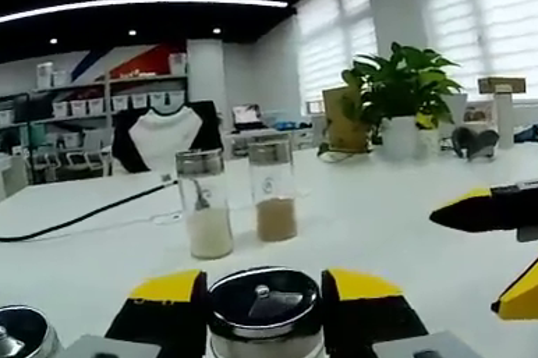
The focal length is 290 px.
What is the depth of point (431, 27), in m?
2.214
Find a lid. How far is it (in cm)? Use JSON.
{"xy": [262, 302], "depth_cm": 9.6}
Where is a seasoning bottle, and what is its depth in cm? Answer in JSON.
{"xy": [200, 180], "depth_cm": 30.3}
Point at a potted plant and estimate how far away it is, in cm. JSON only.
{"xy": [402, 87], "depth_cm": 79.1}
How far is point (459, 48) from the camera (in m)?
2.004
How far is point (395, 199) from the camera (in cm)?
46.6
